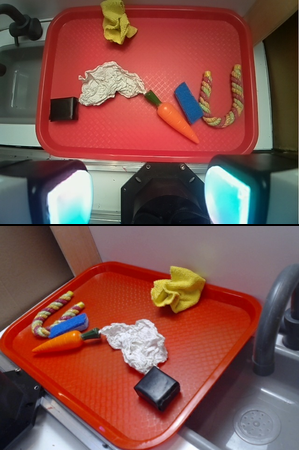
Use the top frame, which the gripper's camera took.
26 mm: is the small black block at pixel (63, 109) wider than that? Yes or no? yes
Looking at this photo, what's the depth of the toy carrot at pixel (175, 119)? Tell me briefly. Roughly 277 mm from the viewpoint.
